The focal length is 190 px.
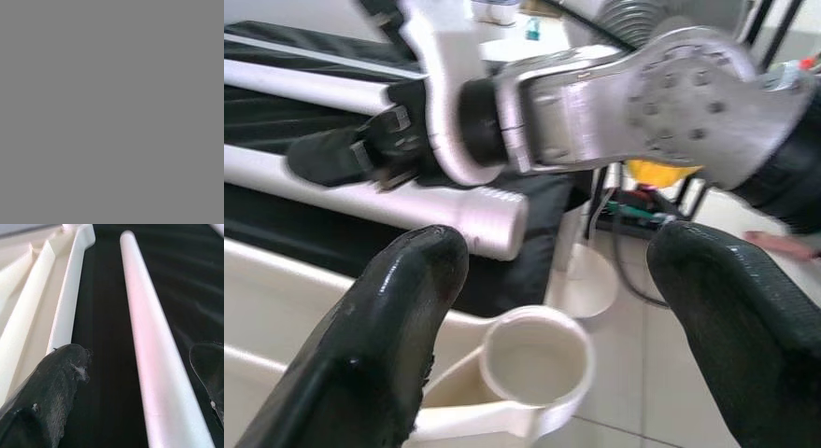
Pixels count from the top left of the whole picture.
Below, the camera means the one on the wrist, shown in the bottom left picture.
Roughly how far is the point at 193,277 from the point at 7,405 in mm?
251

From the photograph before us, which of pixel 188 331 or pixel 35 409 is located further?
pixel 188 331

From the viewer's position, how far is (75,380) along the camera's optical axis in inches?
3.35

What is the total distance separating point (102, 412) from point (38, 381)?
0.303 feet

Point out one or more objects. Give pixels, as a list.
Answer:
- leg (147, 326)

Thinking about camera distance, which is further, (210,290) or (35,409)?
(210,290)

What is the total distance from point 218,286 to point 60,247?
244 millimetres

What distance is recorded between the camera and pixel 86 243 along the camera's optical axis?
0.34 m

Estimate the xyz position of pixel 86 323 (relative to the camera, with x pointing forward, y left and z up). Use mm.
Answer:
(226, 31, 15)

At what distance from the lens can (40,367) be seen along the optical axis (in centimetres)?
7.4

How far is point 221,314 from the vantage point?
19.8cm

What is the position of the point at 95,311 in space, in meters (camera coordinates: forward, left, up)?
(0.237, 0.021, 0.031)

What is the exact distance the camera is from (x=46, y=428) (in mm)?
63

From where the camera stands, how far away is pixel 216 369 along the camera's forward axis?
0.08m

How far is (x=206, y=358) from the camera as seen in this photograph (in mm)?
85

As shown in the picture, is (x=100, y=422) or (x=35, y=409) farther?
(x=100, y=422)

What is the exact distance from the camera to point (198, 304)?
0.21 m

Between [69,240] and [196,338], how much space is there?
0.25m
